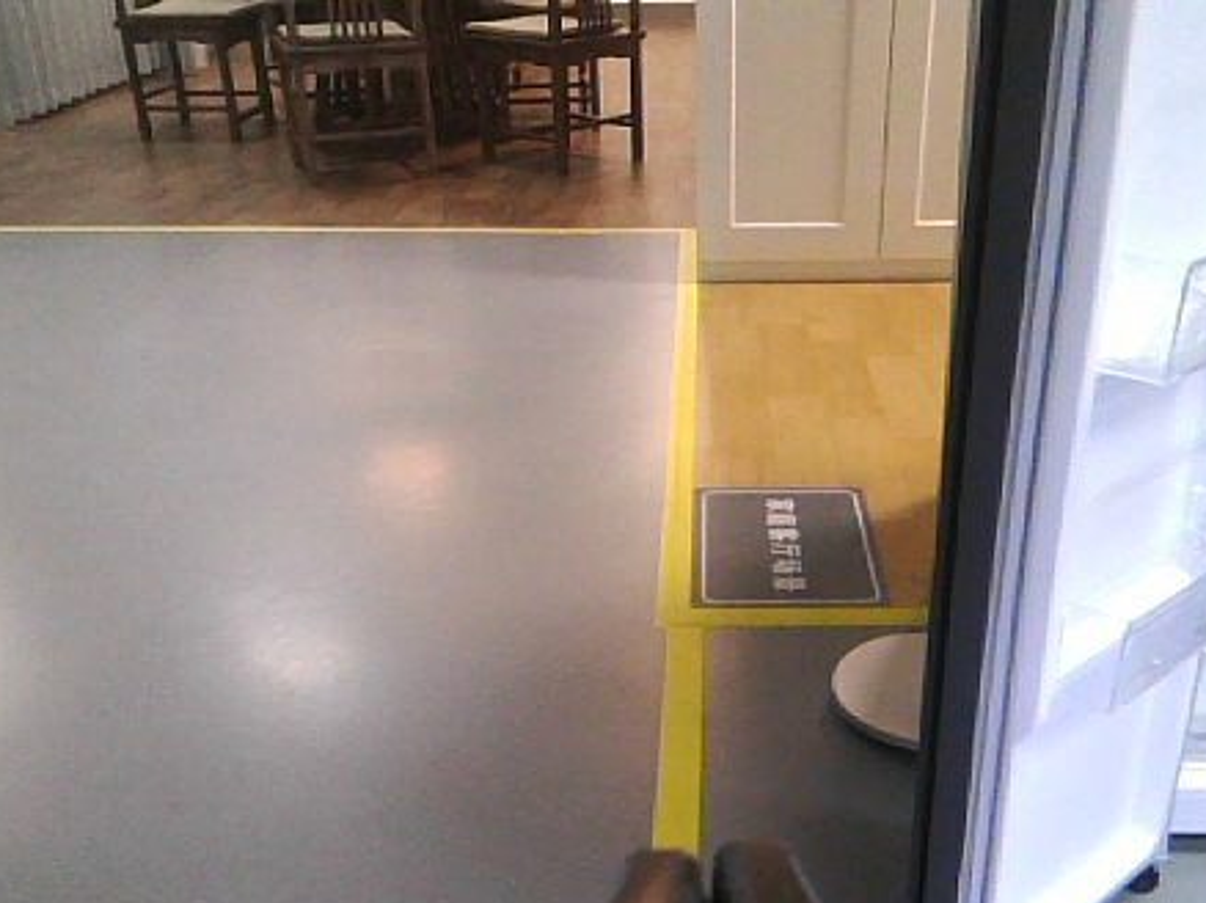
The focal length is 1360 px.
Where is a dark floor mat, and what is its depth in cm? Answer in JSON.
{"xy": [788, 540], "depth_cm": 225.6}
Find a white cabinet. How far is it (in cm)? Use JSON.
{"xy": [832, 125], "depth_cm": 363.1}
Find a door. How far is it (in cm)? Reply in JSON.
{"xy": [1066, 496], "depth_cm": 98.9}
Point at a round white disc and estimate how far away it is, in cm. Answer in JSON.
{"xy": [879, 692], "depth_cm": 178.1}
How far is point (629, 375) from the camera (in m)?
2.981
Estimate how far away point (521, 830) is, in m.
1.593
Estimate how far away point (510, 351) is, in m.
3.139
